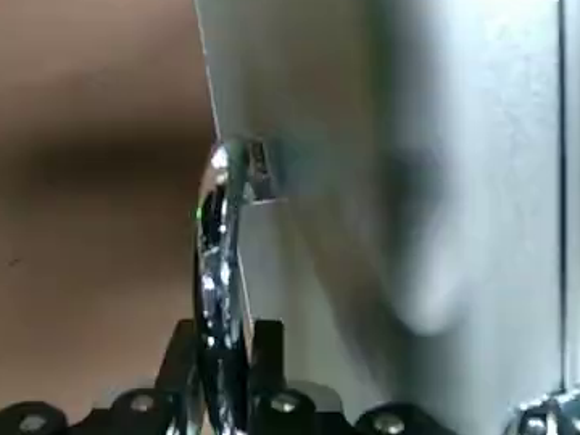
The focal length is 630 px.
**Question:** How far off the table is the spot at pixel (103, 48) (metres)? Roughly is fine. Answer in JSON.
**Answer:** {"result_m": 0.00}

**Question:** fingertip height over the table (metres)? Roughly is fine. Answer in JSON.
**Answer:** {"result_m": 0.24}

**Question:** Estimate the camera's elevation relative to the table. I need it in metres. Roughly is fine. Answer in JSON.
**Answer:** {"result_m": 0.38}

